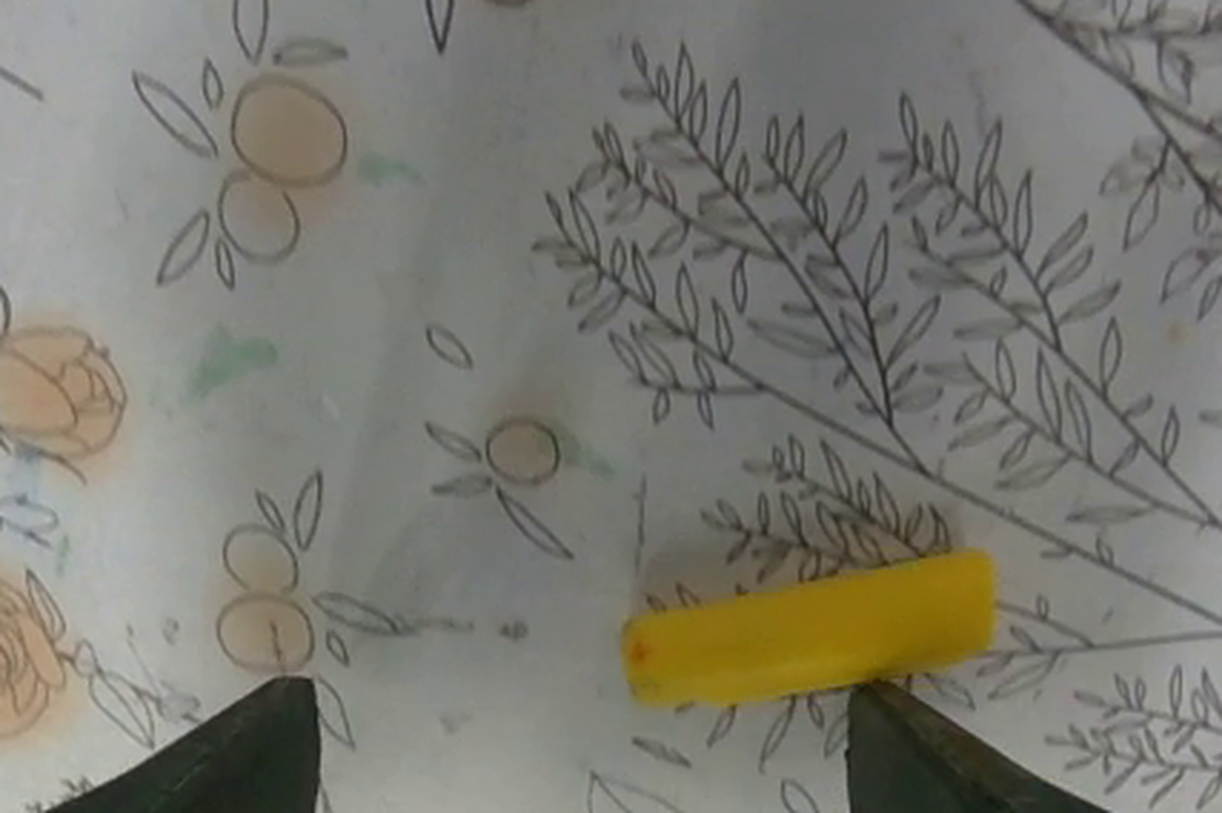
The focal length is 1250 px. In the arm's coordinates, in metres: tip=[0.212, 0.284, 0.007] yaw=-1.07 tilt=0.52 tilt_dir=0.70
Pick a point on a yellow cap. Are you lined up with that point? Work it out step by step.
Yellow cap: pixel (900, 619)
Going straight down, the gripper lands at: (585, 681)
Error right in the image ≈ 0.037 m
Error up in the image ≈ 0.013 m
Image right, in the arm's axes = (cos(yaw), sin(yaw)) = (cos(-1.07), sin(-1.07)) = (0.480, -0.877)
Image up, in the arm's axes = (-sin(yaw), cos(yaw)) = (0.877, 0.480)
Move = error right × image right + error up × image up = 0.037 × (0.480, -0.877) + 0.013 × (0.877, 0.480) = (0.029, -0.026) m
Target = tip + move = (0.212, 0.284) + (0.029, -0.026) = (0.241, 0.258) m
Length of the move = √(0.029² + (-0.026)²) = 0.039 m
Lined up (within 0.02 m)? 0.039 ≥ 0.02, so no
